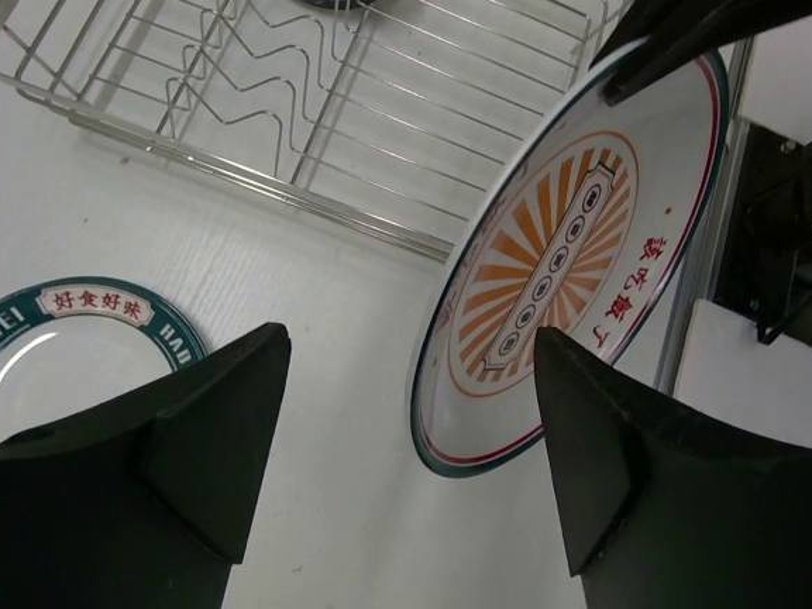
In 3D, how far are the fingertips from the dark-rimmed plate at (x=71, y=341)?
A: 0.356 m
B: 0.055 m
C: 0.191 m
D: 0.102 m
A
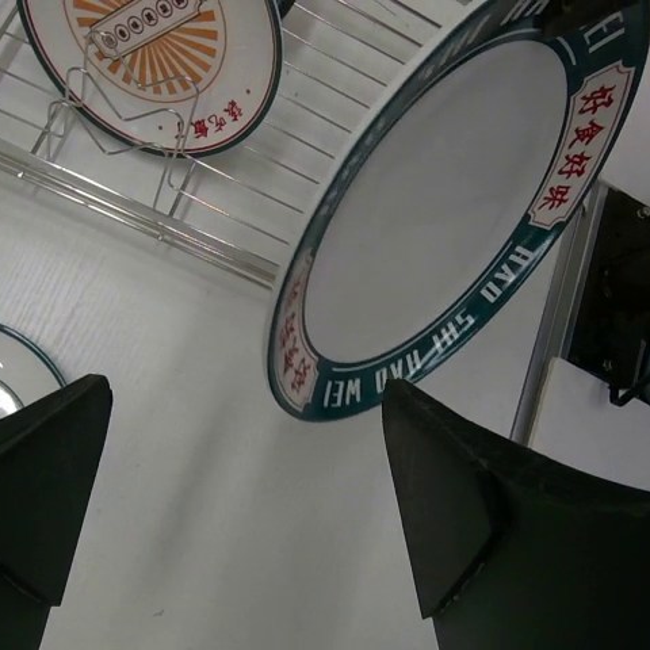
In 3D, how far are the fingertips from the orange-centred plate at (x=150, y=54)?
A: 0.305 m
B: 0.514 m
A
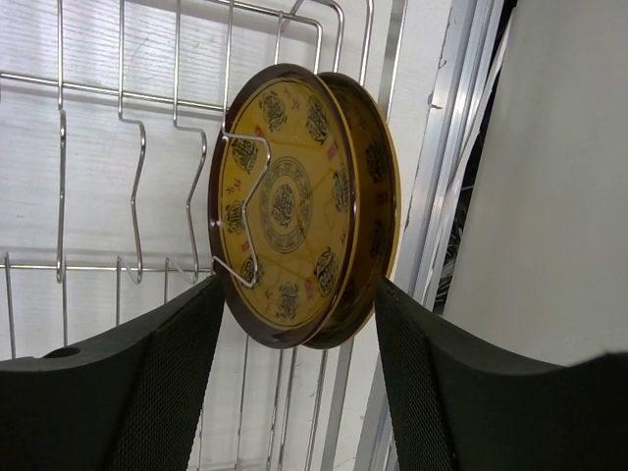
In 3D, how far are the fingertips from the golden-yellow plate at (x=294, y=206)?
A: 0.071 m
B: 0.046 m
A
